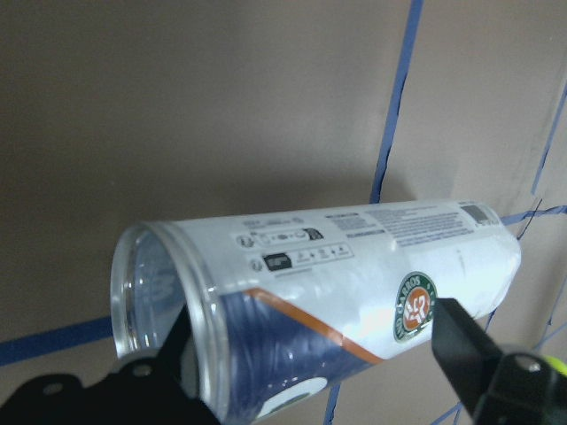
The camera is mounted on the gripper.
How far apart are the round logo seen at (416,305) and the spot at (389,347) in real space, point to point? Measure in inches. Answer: 0.8 in
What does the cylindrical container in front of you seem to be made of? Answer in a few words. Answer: Clear plastic with a printed label
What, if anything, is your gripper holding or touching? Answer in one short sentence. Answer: The fingers are on either side of a cylindrical container and seem to be touching or about to grip it.
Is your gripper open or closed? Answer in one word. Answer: Open
